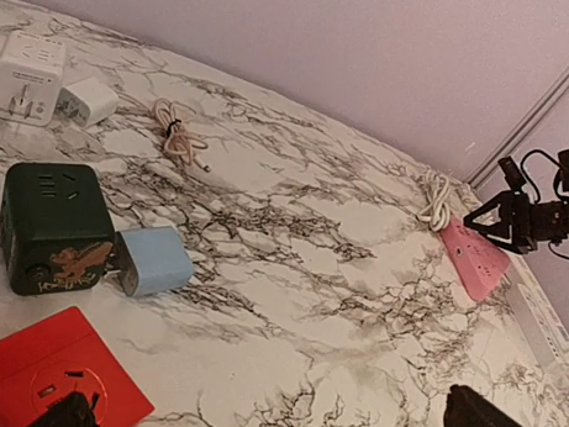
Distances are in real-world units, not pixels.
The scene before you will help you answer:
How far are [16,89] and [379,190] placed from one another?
496 mm

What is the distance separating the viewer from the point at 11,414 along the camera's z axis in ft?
0.392

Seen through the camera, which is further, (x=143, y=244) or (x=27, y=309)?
(x=143, y=244)

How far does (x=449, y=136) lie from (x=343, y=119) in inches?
11.21

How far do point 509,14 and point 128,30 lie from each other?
2.255ft

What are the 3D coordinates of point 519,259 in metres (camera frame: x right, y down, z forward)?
(0.462, 0.093, 0.732)

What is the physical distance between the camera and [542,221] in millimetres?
523

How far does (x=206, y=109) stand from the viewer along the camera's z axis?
0.484 m

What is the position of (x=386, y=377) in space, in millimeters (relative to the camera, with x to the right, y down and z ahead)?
(91, 144, 342)

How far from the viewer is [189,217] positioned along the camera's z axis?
1.119 ft

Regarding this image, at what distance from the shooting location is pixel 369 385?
0.323 m

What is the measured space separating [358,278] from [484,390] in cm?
20.5

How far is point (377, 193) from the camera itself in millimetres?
606

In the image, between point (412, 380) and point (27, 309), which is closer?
point (27, 309)

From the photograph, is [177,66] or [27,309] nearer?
[27,309]

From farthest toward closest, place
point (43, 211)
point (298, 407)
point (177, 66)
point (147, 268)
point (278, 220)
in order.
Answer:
point (177, 66)
point (278, 220)
point (298, 407)
point (147, 268)
point (43, 211)

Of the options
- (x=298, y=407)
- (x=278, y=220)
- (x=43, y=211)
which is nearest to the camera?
(x=43, y=211)

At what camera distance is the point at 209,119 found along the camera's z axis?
472 millimetres

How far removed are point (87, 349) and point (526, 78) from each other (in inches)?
38.38

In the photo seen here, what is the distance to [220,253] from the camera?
13.10 inches

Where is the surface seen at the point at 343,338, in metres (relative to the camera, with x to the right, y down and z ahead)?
(0.051, 0.107, 0.346)

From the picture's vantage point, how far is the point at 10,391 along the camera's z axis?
0.124m

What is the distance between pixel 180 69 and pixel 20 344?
45.6 cm
